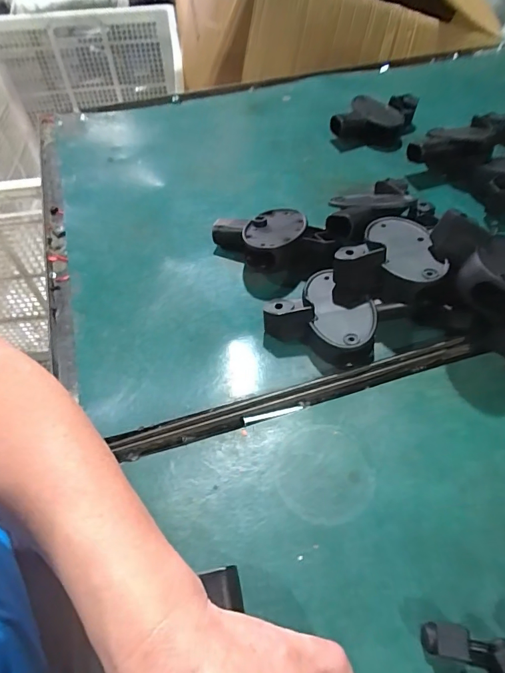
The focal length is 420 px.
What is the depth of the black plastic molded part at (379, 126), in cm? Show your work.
Opposite edges: (329, 122), (412, 123)
True size ≈ 13.2 cm
Size in pixels = √((412 − 329)² + (123 − 122)²) = 83 px
Depth = focal length × true size ÷ size in pixels = 420 × 13.2 ÷ 83 = 66.8 cm
